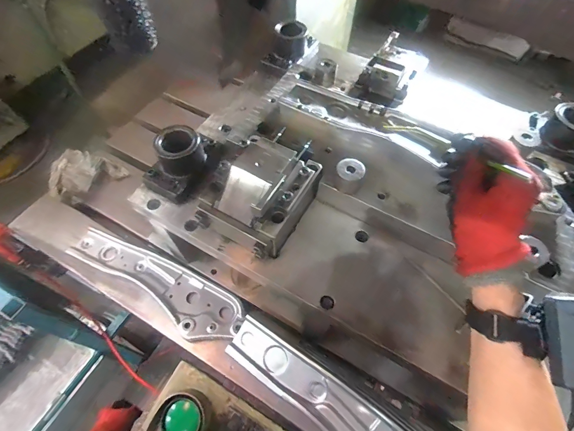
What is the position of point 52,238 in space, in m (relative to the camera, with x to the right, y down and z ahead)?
(-0.559, 0.055, 0.773)

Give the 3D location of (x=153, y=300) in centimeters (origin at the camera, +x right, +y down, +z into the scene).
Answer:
(-27.6, 17.5, 66.7)

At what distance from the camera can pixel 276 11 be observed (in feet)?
2.886

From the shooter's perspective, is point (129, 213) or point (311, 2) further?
point (311, 2)

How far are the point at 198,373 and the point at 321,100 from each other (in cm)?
55.5

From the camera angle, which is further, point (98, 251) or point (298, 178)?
point (98, 251)

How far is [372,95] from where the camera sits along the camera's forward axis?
1.992 ft

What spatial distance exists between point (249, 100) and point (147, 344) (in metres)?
1.345

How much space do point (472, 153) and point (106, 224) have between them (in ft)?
2.629

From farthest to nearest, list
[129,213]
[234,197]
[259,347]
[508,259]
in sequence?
[129,213], [259,347], [234,197], [508,259]

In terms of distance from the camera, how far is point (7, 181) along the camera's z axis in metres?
2.136

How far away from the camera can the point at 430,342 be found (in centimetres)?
42.9

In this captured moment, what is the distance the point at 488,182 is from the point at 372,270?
9.15 inches

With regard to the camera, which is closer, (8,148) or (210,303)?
(210,303)

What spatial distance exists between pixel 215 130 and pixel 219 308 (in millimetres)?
355

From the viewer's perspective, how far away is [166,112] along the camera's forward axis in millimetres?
1059

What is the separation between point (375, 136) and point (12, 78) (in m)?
2.567

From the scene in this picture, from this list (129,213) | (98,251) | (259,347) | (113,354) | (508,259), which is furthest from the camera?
(113,354)

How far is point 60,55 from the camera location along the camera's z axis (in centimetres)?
218.4

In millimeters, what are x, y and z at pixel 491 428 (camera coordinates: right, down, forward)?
(182, 189, 288)

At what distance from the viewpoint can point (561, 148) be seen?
562 mm

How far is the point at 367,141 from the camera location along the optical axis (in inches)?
20.85

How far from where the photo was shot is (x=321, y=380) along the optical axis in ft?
1.686
